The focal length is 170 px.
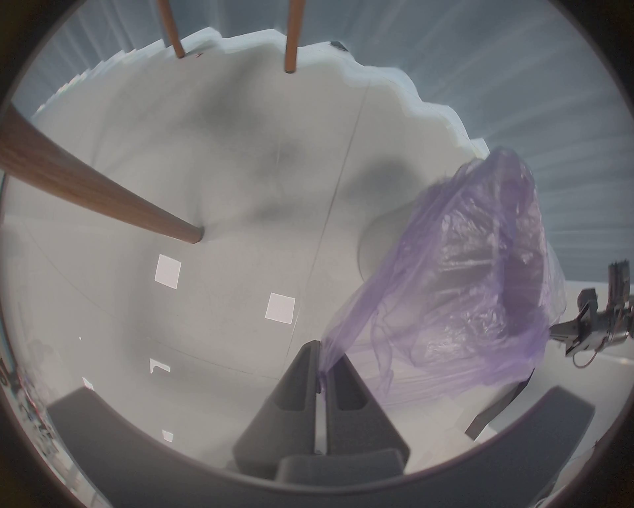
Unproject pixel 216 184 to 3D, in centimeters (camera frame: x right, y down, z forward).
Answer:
(-17.4, -12.2, 25.9)

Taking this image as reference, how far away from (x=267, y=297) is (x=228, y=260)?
90mm

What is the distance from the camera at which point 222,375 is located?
260 millimetres

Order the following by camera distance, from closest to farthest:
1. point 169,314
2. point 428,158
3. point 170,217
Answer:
point 170,217, point 169,314, point 428,158

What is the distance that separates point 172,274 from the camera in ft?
0.796

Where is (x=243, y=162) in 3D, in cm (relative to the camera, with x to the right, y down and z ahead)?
(-12.9, -16.4, 26.9)

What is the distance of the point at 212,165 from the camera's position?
0.840 feet

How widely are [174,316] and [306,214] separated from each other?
30.3 cm

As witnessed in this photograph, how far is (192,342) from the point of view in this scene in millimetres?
249

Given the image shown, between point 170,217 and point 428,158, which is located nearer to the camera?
point 170,217

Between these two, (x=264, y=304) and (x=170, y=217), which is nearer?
(x=170, y=217)

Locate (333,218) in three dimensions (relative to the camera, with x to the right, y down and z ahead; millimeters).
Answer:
(30, -64, 305)

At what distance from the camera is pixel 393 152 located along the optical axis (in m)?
0.333

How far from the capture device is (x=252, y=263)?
0.276m

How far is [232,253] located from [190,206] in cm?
11.4

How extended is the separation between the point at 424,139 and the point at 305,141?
32.7 cm

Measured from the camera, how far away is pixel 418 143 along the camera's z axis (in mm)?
350

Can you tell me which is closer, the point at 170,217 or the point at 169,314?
the point at 170,217

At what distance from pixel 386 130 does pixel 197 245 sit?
1.522 feet

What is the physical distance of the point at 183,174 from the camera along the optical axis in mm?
244

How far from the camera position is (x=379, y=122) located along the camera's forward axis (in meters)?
0.326

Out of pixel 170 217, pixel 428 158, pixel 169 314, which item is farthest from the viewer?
pixel 428 158

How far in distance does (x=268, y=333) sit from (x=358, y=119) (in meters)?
0.476
